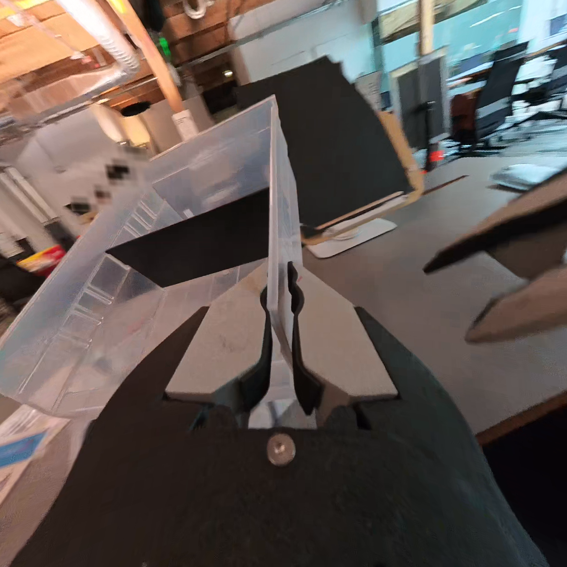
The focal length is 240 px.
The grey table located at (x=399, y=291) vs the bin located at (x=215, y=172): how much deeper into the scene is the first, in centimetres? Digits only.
14
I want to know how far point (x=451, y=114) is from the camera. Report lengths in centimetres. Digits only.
238
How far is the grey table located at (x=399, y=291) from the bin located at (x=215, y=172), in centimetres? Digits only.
37
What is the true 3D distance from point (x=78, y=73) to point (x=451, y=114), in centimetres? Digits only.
588
